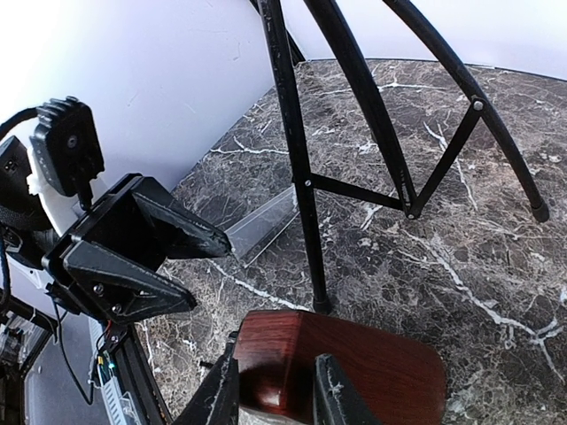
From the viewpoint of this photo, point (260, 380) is 9 cm away.
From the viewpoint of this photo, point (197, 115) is 71 cm away.
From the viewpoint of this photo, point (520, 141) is 28 cm away.
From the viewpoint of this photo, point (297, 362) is 9 cm away.
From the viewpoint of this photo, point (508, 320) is 20 cm away.
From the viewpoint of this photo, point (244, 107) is 78 cm away.
